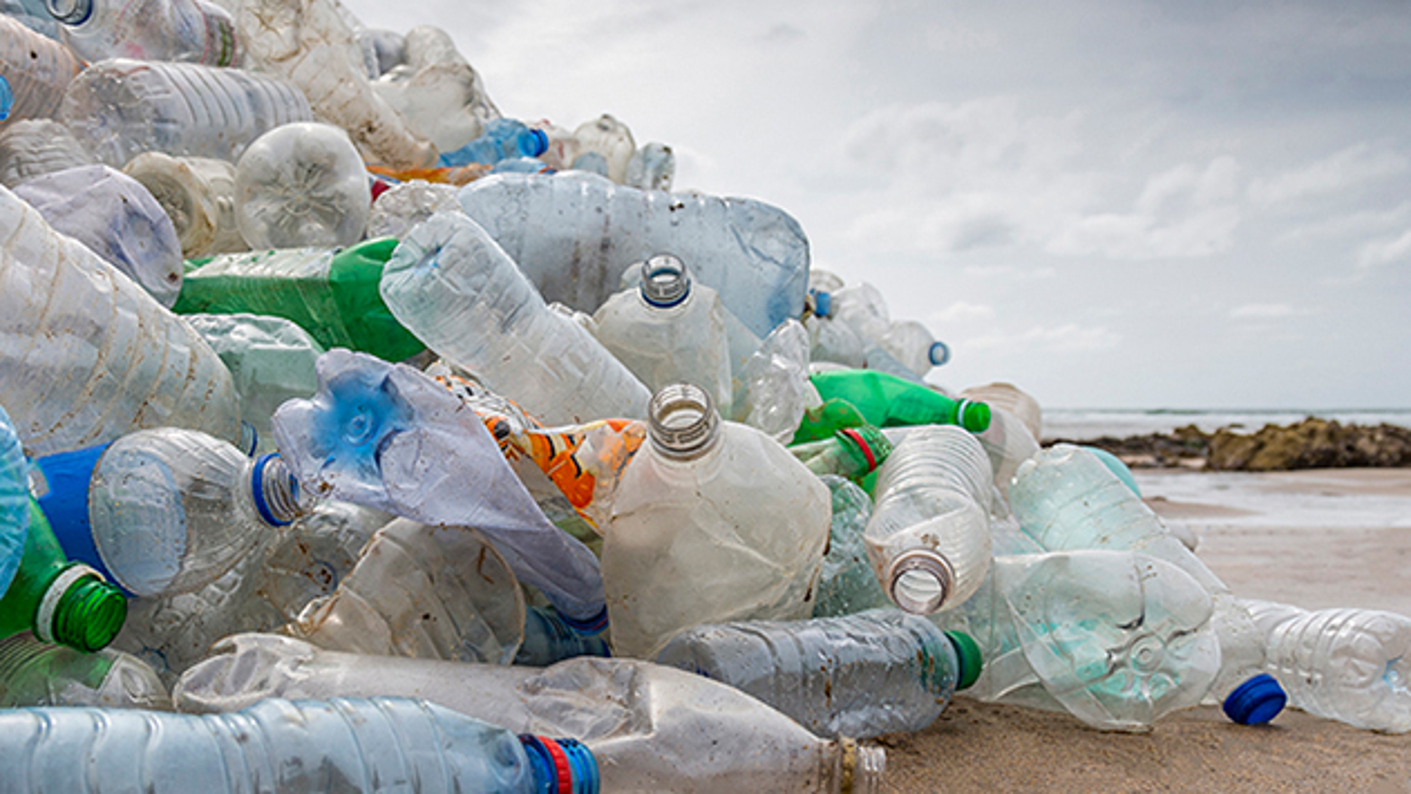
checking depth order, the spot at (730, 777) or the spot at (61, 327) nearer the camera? the spot at (730, 777)
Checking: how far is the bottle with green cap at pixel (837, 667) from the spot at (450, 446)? ~28.1 cm
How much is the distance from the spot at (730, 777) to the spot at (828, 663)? ~17.0 cm
